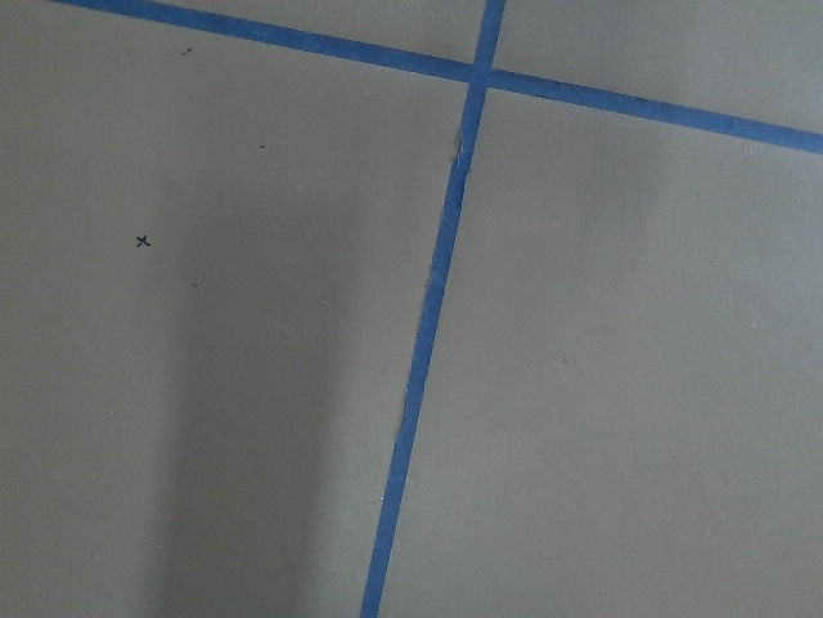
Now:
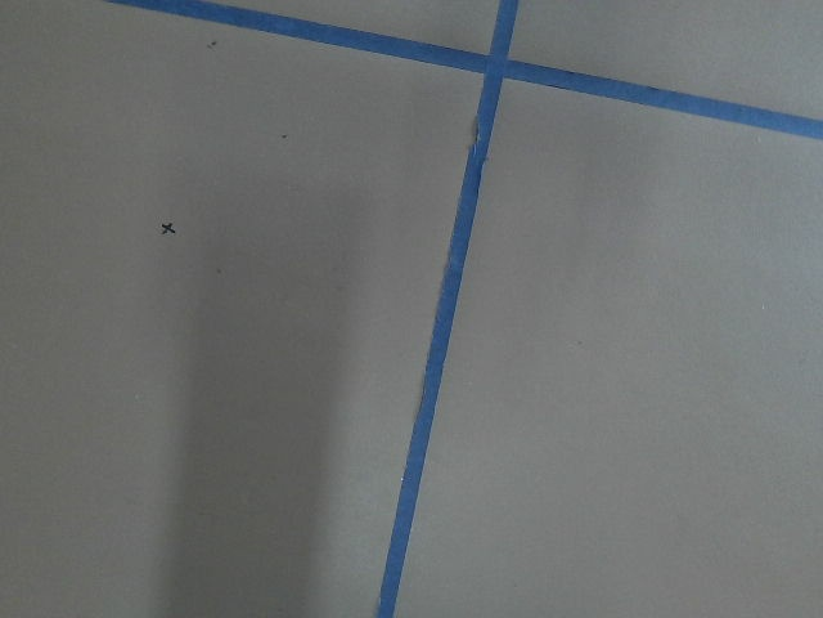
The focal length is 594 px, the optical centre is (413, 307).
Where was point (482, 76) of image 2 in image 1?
[466, 85]
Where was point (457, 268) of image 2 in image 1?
[439, 283]
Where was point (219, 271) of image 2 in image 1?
[195, 285]
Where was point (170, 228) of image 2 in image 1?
[145, 241]
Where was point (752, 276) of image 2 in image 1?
[743, 293]
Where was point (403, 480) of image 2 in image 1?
[383, 500]
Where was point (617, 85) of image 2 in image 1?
[606, 96]
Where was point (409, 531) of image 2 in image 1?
[390, 550]
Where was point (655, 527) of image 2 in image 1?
[640, 548]
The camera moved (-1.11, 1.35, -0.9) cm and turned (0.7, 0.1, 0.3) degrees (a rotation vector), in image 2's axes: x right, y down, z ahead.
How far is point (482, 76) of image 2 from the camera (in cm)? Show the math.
Match in image 1: (466, 85)
Lens distortion: small
Without the rotation = (466, 85) rotated by (-0.7, -0.1, -0.3) degrees = (464, 93)
Shift in x = 464 - 482 = -18 px
Pixels from centre = 464 - 413 = 51 px
Depth = (focal length * move right - pixels from centre * move ahead) / shift = (594 * (-1.11) - 51 * (-0.9)) / (-18) = (-659.34 - (-45.9)) / (-18) = -613.44 / (-18) = 34.1 cm
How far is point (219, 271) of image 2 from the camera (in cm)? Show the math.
Match in image 1: (195, 285)
Lens distortion: small
Without the rotation = (195, 285) rotated by (-0.7, -0.1, -0.3) degrees = (194, 293)
Shift in x = 194 - 219 = -25 px
Pixels from centre = 194 - 413 = -219 px
Depth = (focal length * move right - pixels from centre * move ahead) / shift = (594 * (-1.11) - (-219) * (-0.9)) / (-25) = (-659.34 - 197.1) / (-25) = -856.44 / (-25) = 34.3 cm
